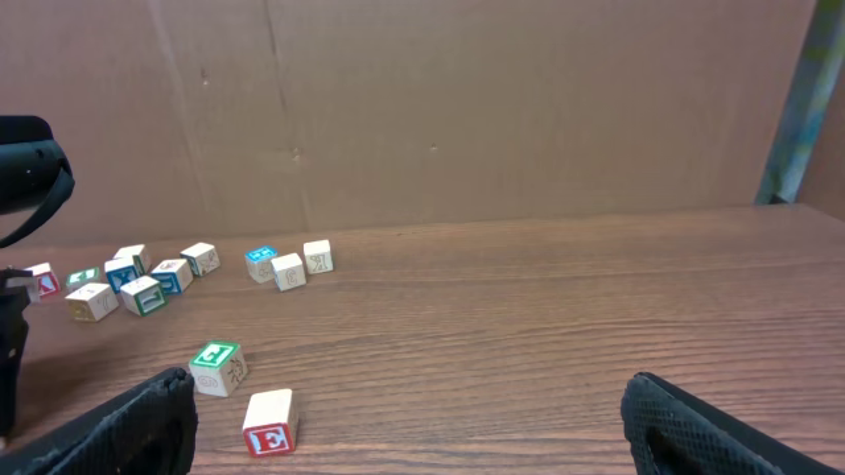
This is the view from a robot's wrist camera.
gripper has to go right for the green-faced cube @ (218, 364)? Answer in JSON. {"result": false}
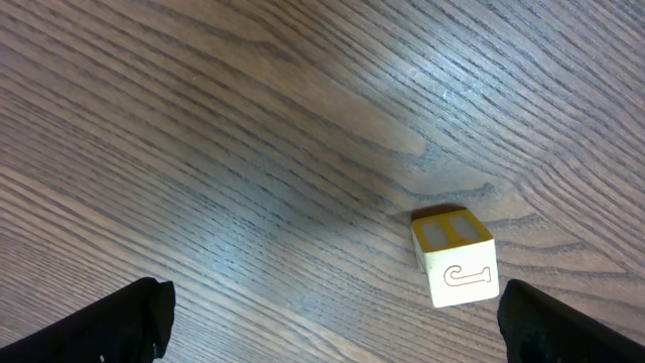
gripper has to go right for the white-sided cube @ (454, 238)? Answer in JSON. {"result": true}
